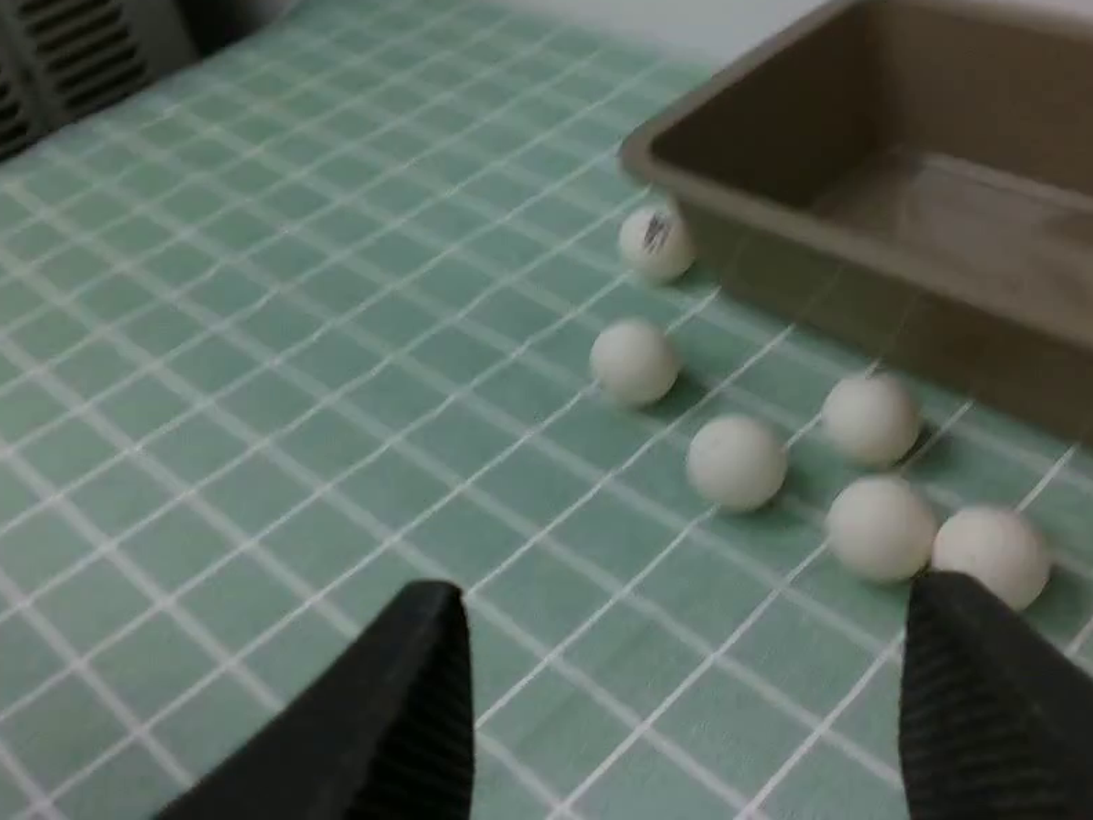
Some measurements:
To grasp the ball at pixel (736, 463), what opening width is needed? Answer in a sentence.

I'd put it at 3.9 cm.

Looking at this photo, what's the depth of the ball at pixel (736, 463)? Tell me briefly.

Maybe 48.7 cm.

